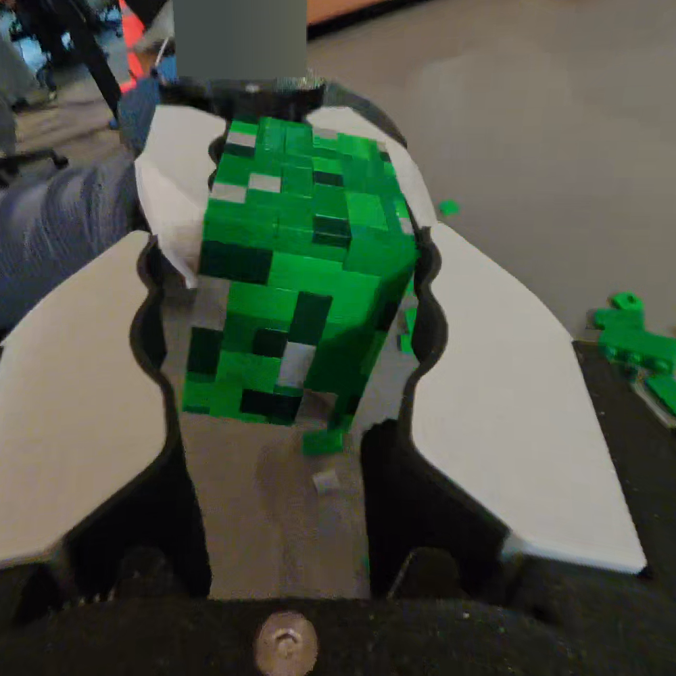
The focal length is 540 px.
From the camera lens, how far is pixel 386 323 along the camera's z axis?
131mm

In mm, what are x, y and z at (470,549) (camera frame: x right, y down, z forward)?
(15, 24, 71)

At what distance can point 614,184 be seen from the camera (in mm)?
279

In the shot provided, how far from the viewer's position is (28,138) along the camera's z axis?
3169 mm

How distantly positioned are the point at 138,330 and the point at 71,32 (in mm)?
645

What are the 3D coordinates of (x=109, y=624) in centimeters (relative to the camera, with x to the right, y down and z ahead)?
(-2.2, 2.6, 5.4)

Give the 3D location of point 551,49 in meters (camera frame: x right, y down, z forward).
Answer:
(0.162, -0.225, 0.407)

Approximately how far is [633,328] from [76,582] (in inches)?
8.14

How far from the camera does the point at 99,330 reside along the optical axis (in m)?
0.090

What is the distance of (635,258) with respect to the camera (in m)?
0.242

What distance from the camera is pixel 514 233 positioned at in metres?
0.272

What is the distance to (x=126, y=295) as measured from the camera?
98 mm

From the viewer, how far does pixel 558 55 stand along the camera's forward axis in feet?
1.298

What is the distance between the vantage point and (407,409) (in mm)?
82
